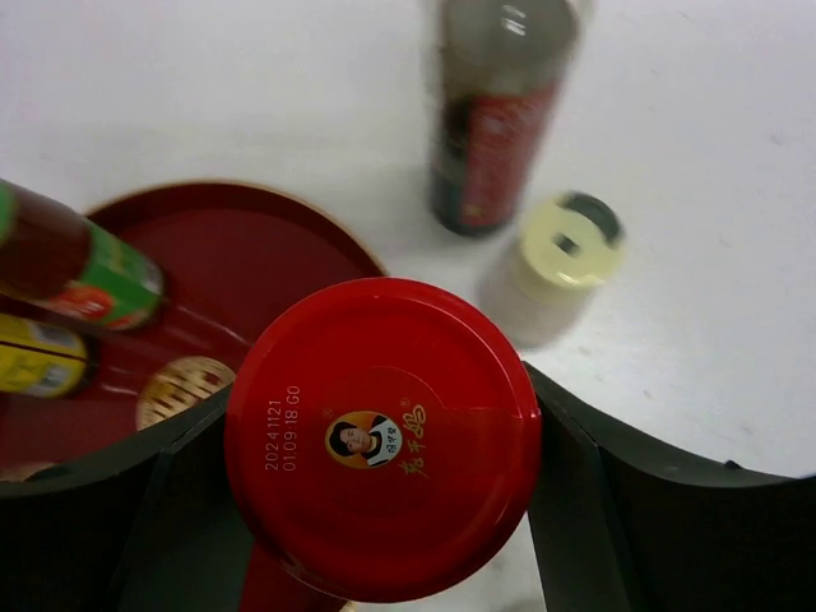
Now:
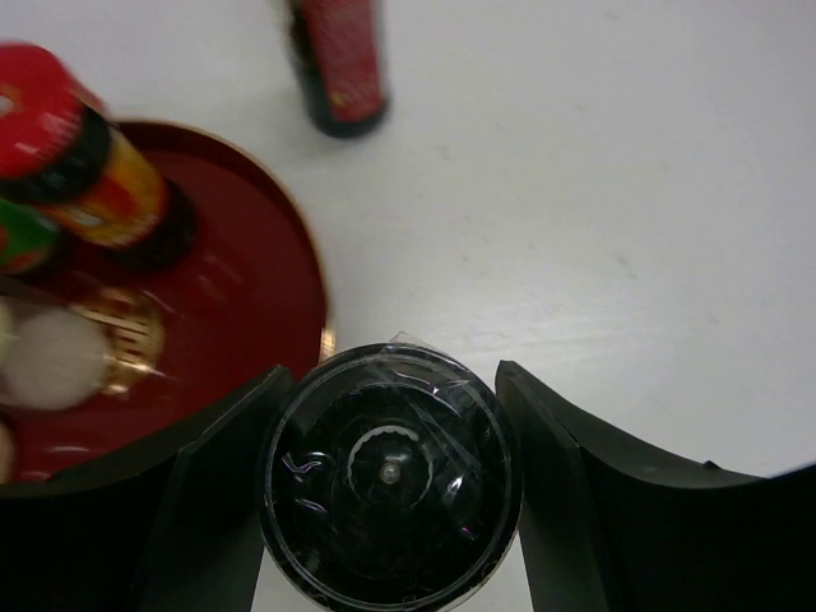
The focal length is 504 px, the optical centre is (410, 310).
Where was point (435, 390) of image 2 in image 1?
moved
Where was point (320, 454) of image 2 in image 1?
moved
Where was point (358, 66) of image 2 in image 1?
[504, 187]
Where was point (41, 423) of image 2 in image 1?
hidden
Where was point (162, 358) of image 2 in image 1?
hidden
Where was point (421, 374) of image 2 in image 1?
moved
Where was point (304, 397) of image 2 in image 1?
moved
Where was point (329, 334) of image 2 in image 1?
hidden
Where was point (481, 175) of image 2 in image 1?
[601, 302]
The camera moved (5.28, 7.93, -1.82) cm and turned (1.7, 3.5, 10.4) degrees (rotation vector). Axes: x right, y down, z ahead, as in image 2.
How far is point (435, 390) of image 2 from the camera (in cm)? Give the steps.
Same point in image 1: it moved, so can't triangulate
Estimated depth ≈ 11.8 cm
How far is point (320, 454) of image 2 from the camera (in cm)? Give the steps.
Same point in image 1: it moved, so can't triangulate
Estimated depth ≈ 11.4 cm
